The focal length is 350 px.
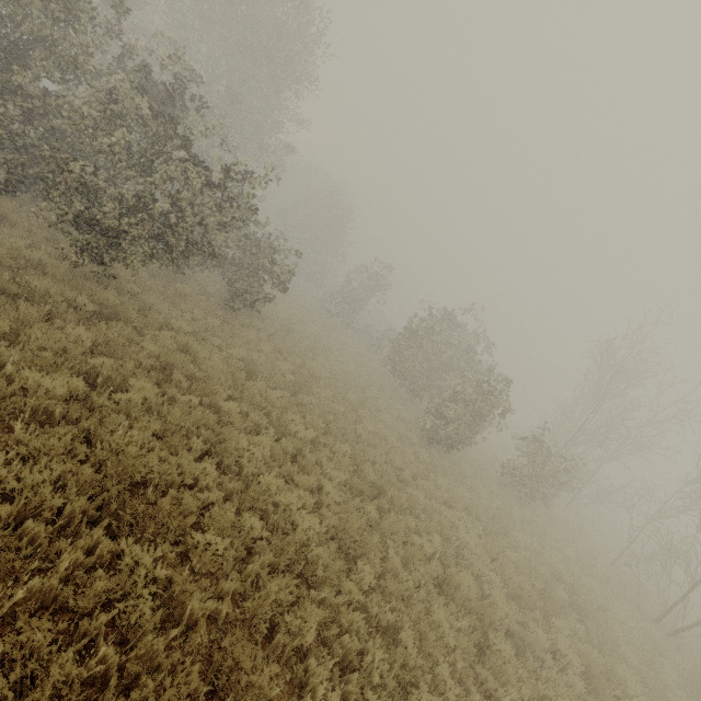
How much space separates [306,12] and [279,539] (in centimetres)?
2469

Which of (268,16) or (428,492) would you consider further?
(268,16)

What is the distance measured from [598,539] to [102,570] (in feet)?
82.8

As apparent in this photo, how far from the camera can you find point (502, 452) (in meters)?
26.9

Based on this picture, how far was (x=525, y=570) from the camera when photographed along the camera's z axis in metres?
10.5

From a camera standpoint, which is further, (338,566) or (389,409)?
(389,409)

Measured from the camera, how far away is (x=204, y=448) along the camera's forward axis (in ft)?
22.2

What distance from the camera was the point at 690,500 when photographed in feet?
52.6

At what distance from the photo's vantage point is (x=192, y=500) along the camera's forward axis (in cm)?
536

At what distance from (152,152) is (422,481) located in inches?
487

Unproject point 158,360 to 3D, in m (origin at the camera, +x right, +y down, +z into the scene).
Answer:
(-4.70, 0.25, 8.56)

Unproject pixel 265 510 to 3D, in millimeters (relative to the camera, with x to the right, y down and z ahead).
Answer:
(-1559, 2947, 6438)

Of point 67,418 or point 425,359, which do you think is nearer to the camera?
point 67,418

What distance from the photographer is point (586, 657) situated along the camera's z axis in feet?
27.3

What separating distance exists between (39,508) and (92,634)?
63.8 inches

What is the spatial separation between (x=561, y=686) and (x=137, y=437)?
344 inches

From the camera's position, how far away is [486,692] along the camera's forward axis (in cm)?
586

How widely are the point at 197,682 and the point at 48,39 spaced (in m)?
13.6

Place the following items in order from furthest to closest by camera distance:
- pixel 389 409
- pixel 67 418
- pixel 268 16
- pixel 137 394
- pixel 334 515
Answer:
pixel 268 16, pixel 389 409, pixel 334 515, pixel 137 394, pixel 67 418

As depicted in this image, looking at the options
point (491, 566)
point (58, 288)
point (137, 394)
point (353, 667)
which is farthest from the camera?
point (491, 566)

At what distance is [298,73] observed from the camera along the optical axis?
73.5 ft

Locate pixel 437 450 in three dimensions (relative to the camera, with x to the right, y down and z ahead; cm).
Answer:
(410, 472, 1652)

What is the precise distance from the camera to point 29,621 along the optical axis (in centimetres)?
314
